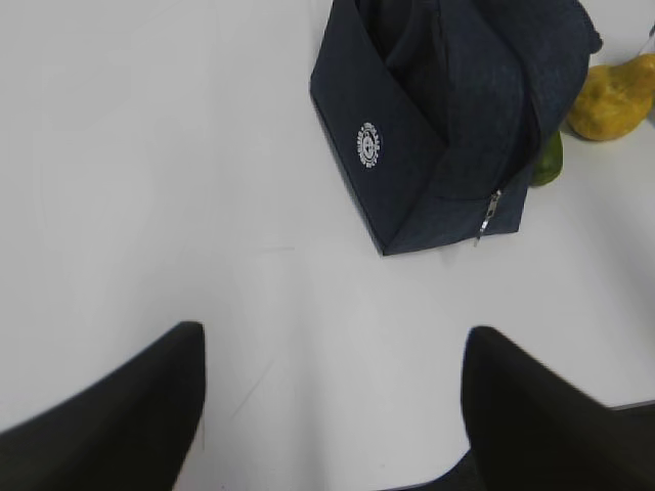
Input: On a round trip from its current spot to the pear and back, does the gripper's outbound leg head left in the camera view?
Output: no
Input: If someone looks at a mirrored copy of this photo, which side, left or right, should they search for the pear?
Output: left
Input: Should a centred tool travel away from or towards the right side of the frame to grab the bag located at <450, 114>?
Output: towards
